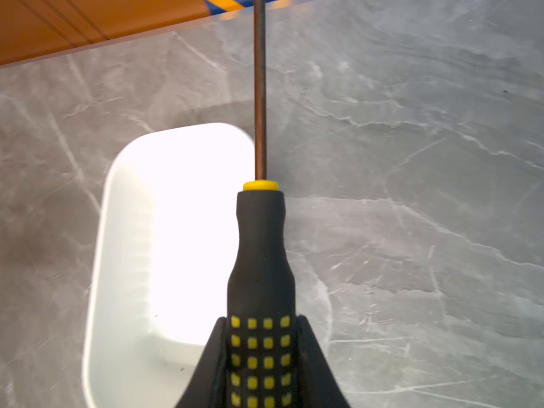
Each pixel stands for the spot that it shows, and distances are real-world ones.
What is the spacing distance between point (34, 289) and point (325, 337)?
38.2cm

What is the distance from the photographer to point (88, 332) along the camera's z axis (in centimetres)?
20.9

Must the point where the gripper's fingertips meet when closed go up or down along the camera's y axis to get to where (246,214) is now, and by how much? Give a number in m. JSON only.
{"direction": "up", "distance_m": 0.045}

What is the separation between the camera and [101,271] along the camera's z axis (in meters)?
0.224

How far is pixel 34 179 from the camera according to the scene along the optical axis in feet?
1.140

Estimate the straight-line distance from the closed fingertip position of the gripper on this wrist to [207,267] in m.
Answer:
0.174

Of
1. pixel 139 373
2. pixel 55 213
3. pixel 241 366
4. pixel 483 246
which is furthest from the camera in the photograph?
pixel 55 213

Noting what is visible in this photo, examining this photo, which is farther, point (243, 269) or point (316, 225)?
point (316, 225)

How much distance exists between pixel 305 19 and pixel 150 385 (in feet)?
1.380

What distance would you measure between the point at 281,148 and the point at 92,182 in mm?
270

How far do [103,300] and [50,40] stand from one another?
46.0cm

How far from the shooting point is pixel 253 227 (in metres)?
0.085

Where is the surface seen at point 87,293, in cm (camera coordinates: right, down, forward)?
(-23.1, 10.4, 28.7)

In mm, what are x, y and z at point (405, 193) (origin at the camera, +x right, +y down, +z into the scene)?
(129, -10, 221)

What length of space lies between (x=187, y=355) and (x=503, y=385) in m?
0.275

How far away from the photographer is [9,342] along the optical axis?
0.303 m

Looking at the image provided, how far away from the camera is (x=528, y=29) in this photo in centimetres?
22.2

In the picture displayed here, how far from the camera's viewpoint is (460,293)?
198 mm

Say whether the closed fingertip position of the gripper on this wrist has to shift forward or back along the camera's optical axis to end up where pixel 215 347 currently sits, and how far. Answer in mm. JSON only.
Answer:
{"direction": "back", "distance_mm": 24}

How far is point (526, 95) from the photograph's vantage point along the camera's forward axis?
212mm

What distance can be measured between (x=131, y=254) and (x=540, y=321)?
1.250 feet

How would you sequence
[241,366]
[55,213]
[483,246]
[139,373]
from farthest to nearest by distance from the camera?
1. [55,213]
2. [139,373]
3. [483,246]
4. [241,366]

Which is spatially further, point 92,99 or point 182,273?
point 92,99

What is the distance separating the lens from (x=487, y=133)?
0.702 feet

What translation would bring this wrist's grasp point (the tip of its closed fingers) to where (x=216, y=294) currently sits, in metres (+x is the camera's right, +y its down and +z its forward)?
(-0.058, 0.042, 0.152)

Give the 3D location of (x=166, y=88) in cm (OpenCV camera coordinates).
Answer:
(-14.8, -15.3, 31.7)

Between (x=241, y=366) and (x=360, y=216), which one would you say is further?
(x=360, y=216)
